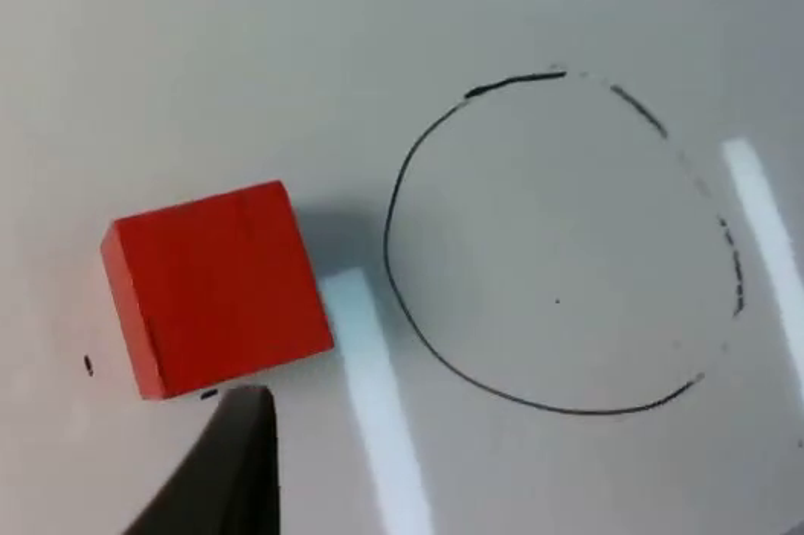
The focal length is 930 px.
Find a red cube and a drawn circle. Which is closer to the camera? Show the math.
Red cube: at (215, 294), depth ≈ 24.8 cm
Drawn circle: at (548, 191), depth ≈ 34.9 cm
Compare the depths: 24.8 < 34.9
Answer: red cube
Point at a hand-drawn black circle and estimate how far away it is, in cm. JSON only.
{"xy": [479, 92], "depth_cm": 35.2}
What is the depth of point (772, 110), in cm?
39.5
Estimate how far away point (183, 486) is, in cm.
8.5
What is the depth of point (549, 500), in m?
0.32
